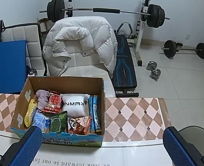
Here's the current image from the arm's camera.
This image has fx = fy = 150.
<question>Roughly how far is the white pillow pack at (73, 107) from the cardboard box at (103, 105) in the actual scene, in inches?</question>
<answer>4.5</answer>
<question>Checking: how far is the cardboard box at (103, 105) from my camera right now, in inches?</question>
<answer>20.7</answer>
<question>Need to know how much deeper the spot at pixel (189, 43) is than the white pillow pack at (73, 107). Measure in inches.</question>
<answer>69.7</answer>
<question>Determine whether the spot at pixel (95, 120) or the spot at pixel (160, 22) is closer to the camera.</question>
<answer>spot at pixel (95, 120)</answer>
<question>What is the direct line distance between the spot at pixel (72, 124) and the spot at pixel (88, 107), in inches?</question>
<answer>4.5</answer>
<question>How do the spot at pixel (88, 107) and the spot at pixel (72, 124) compare, which is closer to the camera?</question>
<answer>spot at pixel (72, 124)</answer>
<question>Depth estimate for the spot at pixel (22, 158), please. Measure in inches.</question>
<answer>2.9</answer>
<question>Estimate the distance from the camera to the spot at pixel (182, 111). Measure in inches.</question>
<answer>57.7</answer>
